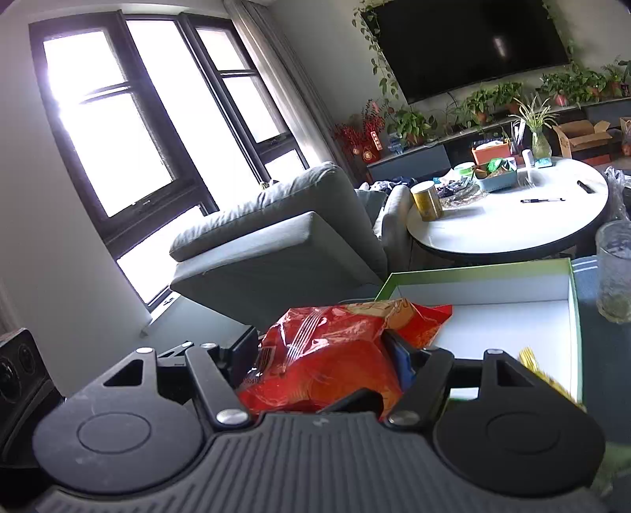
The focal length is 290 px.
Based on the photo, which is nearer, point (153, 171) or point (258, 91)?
point (153, 171)

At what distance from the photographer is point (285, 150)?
2133 millimetres

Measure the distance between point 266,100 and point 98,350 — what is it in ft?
6.84

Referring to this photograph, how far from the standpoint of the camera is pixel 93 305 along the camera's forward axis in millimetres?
776

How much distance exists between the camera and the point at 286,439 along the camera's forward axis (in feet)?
0.16

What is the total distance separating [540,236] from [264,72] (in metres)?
2.21

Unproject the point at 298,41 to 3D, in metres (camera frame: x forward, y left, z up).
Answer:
(2.018, 0.172, 1.917)

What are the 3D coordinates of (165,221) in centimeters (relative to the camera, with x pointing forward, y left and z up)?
(120.3, 70.1, 18.5)

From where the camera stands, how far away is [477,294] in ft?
1.16

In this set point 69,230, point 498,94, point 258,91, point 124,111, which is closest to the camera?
point 69,230

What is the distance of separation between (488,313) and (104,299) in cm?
108.7

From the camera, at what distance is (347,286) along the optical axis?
2.189ft

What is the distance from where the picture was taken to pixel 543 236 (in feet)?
1.75

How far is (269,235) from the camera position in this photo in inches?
23.20

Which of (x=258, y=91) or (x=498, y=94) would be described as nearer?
(x=498, y=94)

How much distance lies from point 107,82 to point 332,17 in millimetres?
1838

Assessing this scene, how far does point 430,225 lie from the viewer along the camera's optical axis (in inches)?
34.38

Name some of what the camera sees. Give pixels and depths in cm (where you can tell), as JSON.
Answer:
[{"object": "red crinkled snack bag", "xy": [327, 355], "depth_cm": 11.8}, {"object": "glass", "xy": [615, 272]}, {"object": "shallow box", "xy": [509, 316], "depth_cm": 31.5}]
